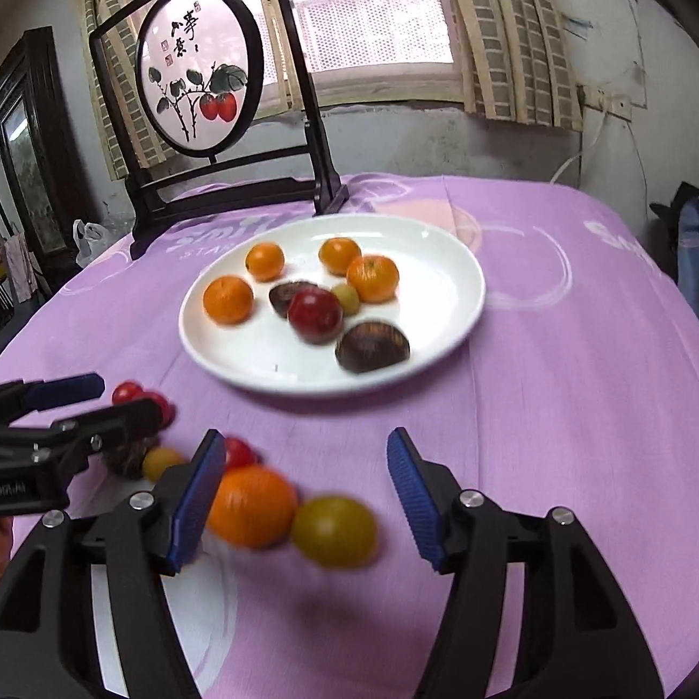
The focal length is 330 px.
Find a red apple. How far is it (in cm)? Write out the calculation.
Location: (314, 314)
Edge pixels: (308, 342), (321, 288)
Size in pixels = √((321 − 308)² + (342 − 288)²) = 56 px
True size ≈ 3.9 cm
Depth = focal length × true size ÷ size in pixels = 330 × 3.9 ÷ 56 = 23.0 cm
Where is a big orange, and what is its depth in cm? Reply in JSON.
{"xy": [254, 506], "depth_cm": 13.3}
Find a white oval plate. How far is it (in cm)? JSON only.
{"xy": [436, 307], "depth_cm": 24.4}
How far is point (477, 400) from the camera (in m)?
0.184
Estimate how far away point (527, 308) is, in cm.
22.0
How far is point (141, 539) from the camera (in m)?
0.060
